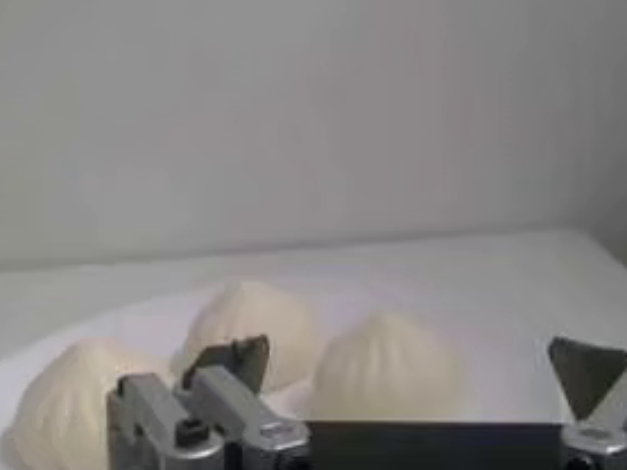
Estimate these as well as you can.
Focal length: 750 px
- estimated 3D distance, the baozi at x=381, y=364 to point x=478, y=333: 15.2 centimeters
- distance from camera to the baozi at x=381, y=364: 36.2 centimeters
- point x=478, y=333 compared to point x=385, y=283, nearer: point x=478, y=333
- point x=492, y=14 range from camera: 63.8 centimeters
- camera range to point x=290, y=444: 15.0 centimeters
